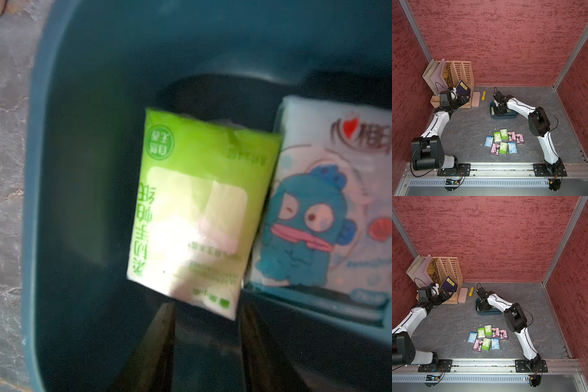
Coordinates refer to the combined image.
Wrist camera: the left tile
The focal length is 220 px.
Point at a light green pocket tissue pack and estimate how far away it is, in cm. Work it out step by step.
Pixel: (197, 210)
Opposite edges: (177, 299), (214, 123)
Size in pixels = sqrt((214 - 177)**2 + (299 - 123)**2) = 180 px
Physical size ~ 6.9 cm
Distance = focal length * physical size / size in pixels = 220 * 6.9 / 180 = 8.4 cm
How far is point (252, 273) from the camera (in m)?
0.087
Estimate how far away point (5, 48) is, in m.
0.130
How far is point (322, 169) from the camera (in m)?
0.074
